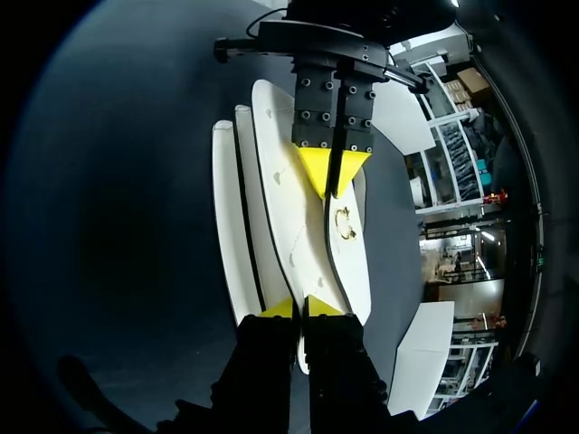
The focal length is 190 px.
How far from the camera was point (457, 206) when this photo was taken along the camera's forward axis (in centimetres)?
165.6

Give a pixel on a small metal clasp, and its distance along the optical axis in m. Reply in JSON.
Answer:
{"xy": [344, 223], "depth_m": 0.163}

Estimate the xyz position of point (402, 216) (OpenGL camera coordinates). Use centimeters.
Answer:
(28.2, 2.1, -47.2)

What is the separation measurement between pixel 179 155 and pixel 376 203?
1.086ft

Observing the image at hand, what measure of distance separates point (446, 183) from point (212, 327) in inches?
112.77

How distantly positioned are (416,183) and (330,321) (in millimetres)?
2562

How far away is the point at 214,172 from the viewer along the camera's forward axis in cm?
13.3

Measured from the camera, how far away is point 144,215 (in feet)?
0.311

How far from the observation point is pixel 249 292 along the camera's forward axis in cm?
13.8

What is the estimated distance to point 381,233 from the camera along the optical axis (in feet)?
1.118

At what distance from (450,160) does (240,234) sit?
2.759 metres

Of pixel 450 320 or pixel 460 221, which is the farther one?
pixel 460 221

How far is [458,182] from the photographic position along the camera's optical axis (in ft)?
5.799

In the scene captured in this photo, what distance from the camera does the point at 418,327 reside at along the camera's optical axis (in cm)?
42.8

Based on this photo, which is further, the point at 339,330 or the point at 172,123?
the point at 172,123

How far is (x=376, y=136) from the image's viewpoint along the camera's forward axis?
0.435 meters

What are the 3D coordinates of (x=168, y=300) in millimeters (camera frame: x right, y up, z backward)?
(-87, -51, -98)

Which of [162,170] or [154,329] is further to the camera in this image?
[162,170]

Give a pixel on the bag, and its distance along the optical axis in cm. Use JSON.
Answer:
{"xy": [270, 182], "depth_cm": 10.6}
